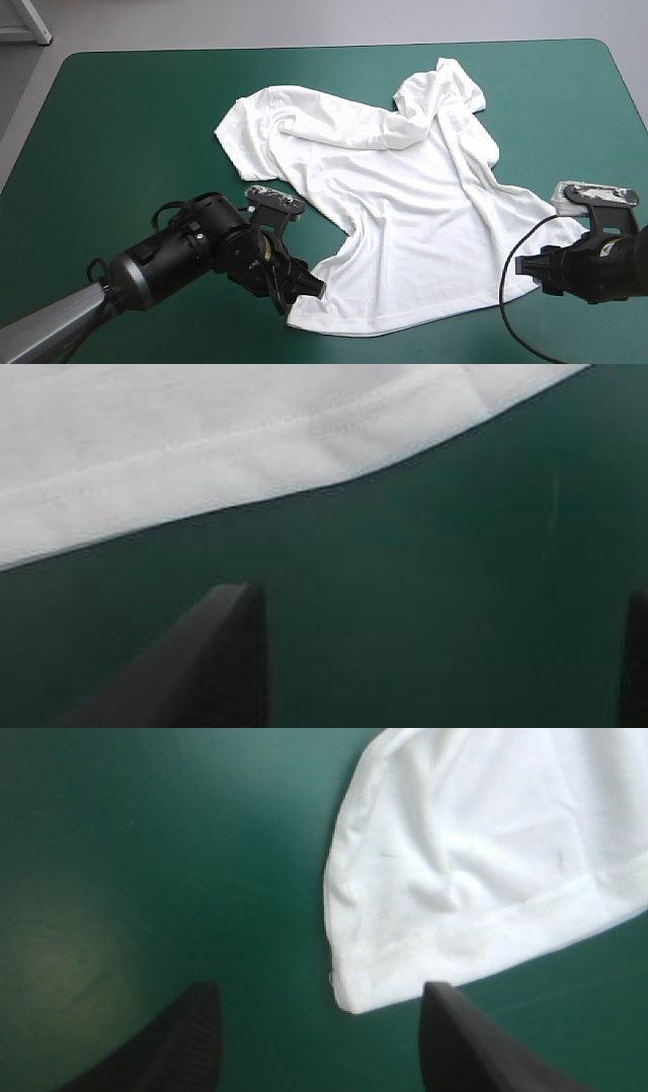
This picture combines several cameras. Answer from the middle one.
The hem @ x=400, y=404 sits 0.136 m from the gripper's fingertips.
